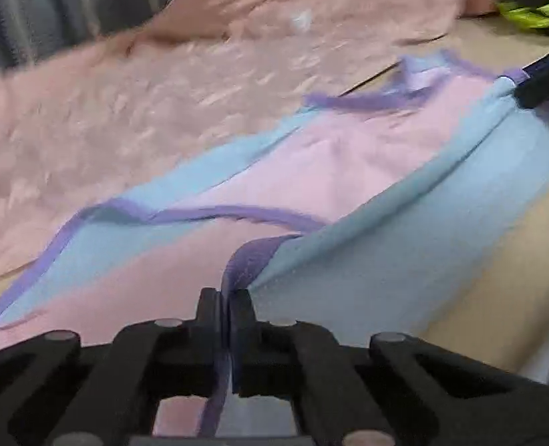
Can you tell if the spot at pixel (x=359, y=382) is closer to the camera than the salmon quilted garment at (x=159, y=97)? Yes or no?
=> Yes
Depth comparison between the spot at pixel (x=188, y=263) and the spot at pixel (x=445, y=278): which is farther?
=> The spot at pixel (x=188, y=263)
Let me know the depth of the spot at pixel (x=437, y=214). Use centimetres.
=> 24.6 cm
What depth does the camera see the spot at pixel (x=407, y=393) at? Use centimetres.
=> 7.7 cm
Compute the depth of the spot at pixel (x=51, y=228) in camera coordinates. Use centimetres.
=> 33.5 cm
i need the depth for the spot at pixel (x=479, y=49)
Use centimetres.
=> 50.1 cm
